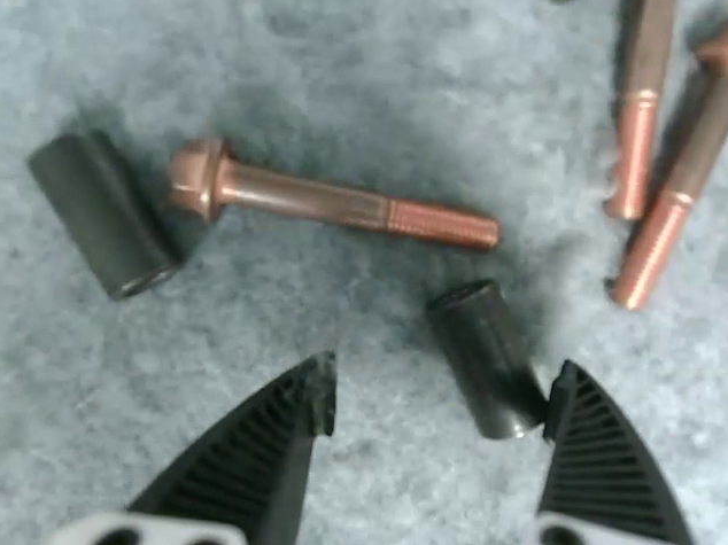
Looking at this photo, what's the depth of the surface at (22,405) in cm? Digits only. 12.1
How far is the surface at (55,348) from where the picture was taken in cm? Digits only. 12.1
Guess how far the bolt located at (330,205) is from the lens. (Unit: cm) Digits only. 11.6
